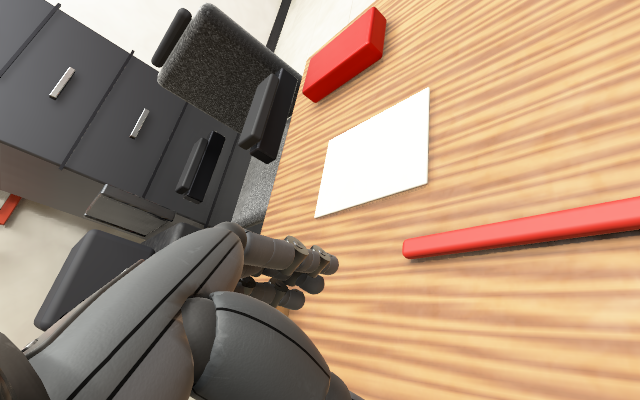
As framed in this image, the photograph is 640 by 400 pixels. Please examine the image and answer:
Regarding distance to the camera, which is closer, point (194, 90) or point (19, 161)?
point (194, 90)

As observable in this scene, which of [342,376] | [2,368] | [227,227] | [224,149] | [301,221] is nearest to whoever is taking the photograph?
[2,368]

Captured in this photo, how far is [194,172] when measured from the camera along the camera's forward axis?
1.522 m

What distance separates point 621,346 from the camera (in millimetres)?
273

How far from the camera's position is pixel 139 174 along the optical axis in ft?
6.340

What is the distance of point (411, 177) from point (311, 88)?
1.509ft

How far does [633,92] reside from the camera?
1.135 feet

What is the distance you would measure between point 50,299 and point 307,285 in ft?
4.394

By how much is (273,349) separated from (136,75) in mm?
2420

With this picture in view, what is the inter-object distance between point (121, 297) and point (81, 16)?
3947mm

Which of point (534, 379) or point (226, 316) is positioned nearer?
point (226, 316)

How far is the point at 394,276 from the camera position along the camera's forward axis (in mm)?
474

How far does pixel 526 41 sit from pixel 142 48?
369.5cm

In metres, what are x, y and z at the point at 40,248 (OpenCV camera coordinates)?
(-2.022, 0.351, 2.407)

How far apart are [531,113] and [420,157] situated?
15.7 cm

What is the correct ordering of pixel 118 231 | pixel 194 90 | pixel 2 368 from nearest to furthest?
pixel 2 368 < pixel 194 90 < pixel 118 231

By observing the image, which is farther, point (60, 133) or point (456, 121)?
point (60, 133)

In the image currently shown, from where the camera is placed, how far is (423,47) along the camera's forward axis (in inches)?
25.84

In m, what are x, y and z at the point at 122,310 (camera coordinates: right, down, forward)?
(-0.039, 0.022, 0.065)

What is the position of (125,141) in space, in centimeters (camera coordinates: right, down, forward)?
(-112.5, -33.8, 192.5)

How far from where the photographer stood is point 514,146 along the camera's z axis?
16.56 inches

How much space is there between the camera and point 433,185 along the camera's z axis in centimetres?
49.1

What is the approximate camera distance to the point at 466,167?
46.1 centimetres
